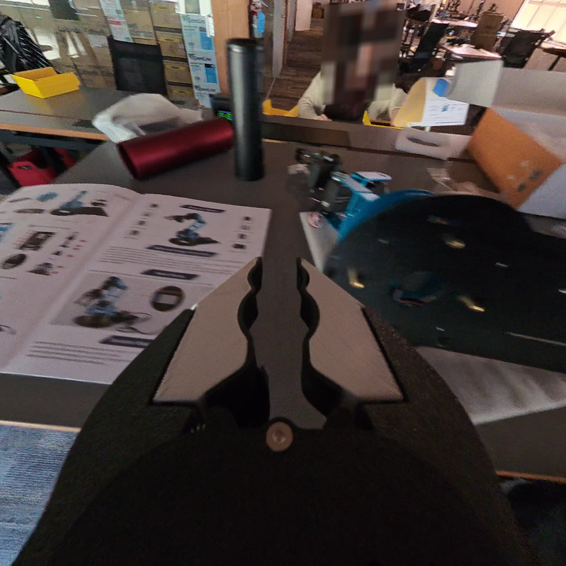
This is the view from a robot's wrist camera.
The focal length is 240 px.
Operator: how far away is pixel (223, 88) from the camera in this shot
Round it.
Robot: 221 centimeters
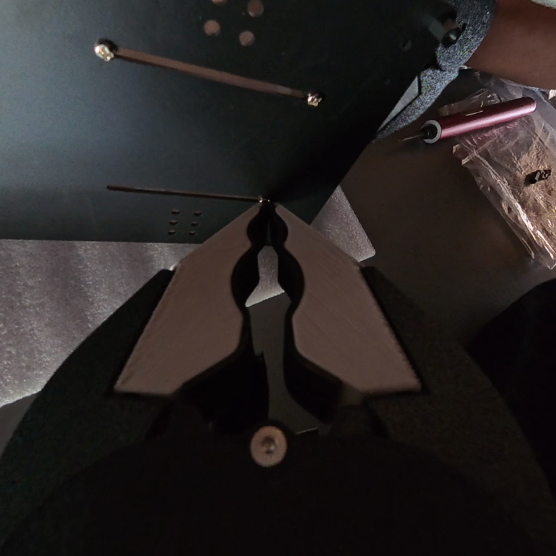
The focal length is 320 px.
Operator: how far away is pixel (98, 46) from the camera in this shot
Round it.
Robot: 8 centimeters
